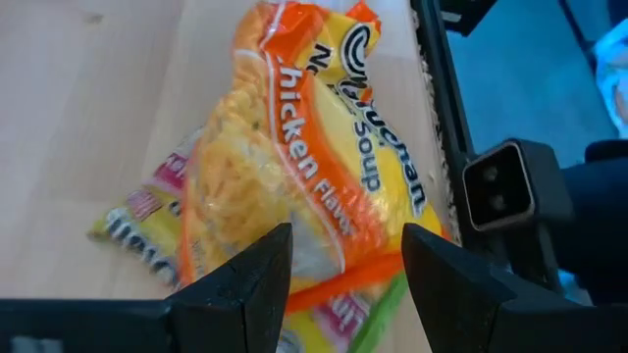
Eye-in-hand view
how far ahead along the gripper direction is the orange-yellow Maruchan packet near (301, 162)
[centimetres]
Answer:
0.8
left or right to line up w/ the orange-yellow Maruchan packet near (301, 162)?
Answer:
left
